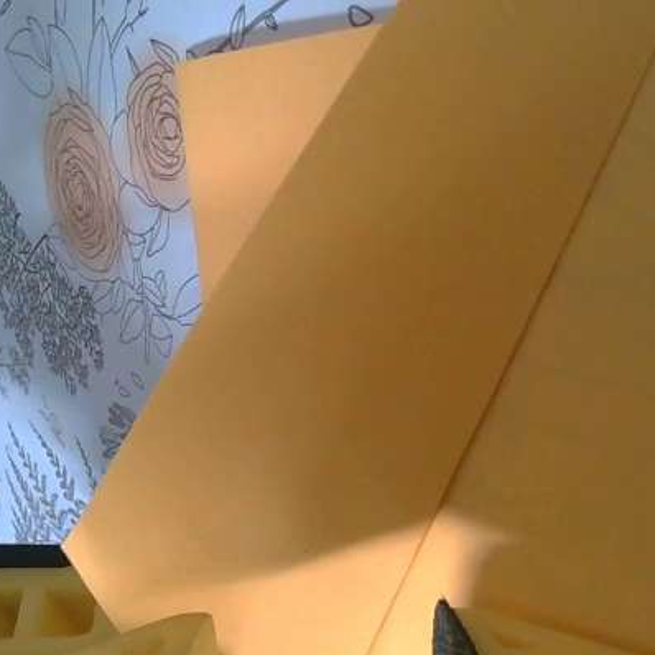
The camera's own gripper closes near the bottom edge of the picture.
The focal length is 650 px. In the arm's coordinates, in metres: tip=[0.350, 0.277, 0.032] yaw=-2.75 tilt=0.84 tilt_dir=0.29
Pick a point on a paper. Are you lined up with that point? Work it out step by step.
Paper: pixel (269, 497)
Spot straight below the gripper: (394, 596)
Error right in the picture ≈ -0.010 m
Error up in the picture ≈ 0.020 m
Picture right, in the arm's axes = (cos(yaw), sin(yaw)) = (cos(-2.75), sin(-2.75)) = (-0.924, -0.382)
Picture up, in the arm's axes = (-sin(yaw), cos(yaw)) = (0.382, -0.924)
Move = error right * picture right + error up * picture up = -0.010 * (-0.924, -0.382) + 0.020 * (0.382, -0.924) = (0.017, -0.015) m
Goal = tip + move = (0.350, 0.277) + (0.017, -0.015) = (0.367, 0.262) m
Length of the move = sqrt(0.017^2 + (-0.015)^2) = 0.023 m
Lined up (within 0.02 m)? 0.023 >= 0.02, so no
